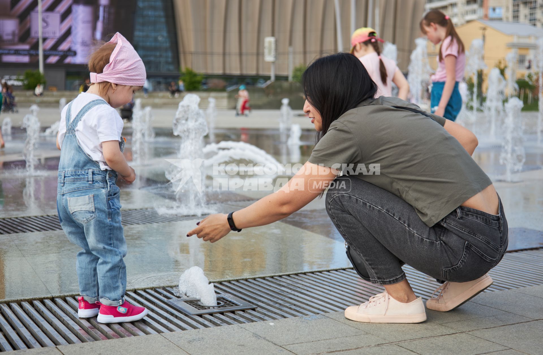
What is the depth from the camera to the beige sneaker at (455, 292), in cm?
293.8
